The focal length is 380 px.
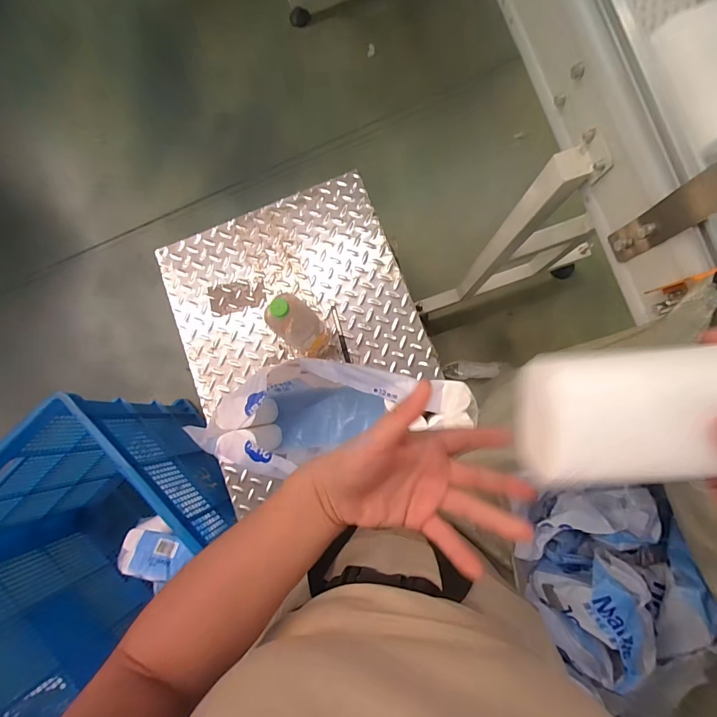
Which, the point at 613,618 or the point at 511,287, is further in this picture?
the point at 511,287

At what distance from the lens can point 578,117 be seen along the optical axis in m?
0.49

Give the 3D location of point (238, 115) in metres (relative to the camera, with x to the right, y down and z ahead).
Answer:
(-0.468, -0.949, 1.500)

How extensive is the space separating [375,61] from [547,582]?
172.7 centimetres

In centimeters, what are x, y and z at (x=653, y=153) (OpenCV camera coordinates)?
(30.9, -21.4, 40.1)

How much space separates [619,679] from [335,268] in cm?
79.8

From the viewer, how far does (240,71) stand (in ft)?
4.90

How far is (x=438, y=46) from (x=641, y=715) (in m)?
1.79

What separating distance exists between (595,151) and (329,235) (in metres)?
0.52

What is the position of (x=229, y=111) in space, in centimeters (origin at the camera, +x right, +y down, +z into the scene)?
(-50.3, -96.9, 150.3)

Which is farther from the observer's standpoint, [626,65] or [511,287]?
[511,287]

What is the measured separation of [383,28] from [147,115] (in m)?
0.98

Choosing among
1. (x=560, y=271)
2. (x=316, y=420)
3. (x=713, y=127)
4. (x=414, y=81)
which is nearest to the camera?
(x=713, y=127)

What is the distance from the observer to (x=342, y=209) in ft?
2.81

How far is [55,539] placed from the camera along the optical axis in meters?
1.11

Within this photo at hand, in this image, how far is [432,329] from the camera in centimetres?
125.0

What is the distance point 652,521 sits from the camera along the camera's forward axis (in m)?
0.50

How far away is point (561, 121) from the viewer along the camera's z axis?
523mm

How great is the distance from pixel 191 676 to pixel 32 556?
117.1 centimetres

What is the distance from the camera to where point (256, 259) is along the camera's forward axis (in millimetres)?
858

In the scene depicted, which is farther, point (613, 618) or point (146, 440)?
point (146, 440)

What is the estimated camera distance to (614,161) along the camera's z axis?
45.8 cm

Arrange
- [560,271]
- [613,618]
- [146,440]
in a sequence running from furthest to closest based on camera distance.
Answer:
[560,271]
[146,440]
[613,618]
